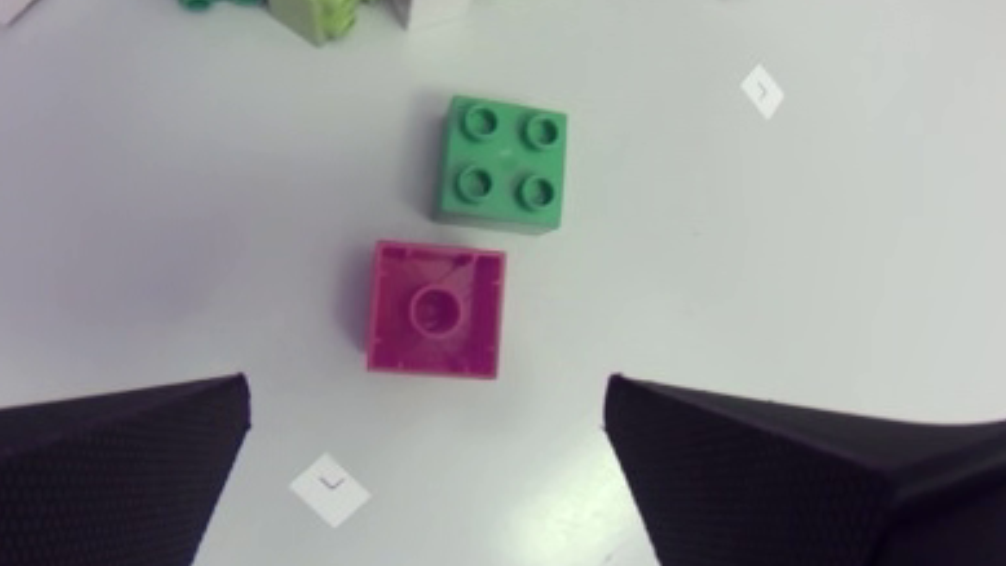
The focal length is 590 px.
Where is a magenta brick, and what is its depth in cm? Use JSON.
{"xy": [435, 308], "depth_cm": 14.6}
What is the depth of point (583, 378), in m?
0.165
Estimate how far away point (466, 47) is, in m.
0.171
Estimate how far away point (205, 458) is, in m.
0.086
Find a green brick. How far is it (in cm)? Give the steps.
Position in the image: (503, 158)
Edge pixels: (440, 158), (566, 171)
Span in the image = sqrt((566 - 440)^2 + (171 - 158)^2) = 127 px
True span ≈ 3.3 cm
Distance = focal length * true span / span in the image = 590 * 3.3 / 127 = 15.3 cm
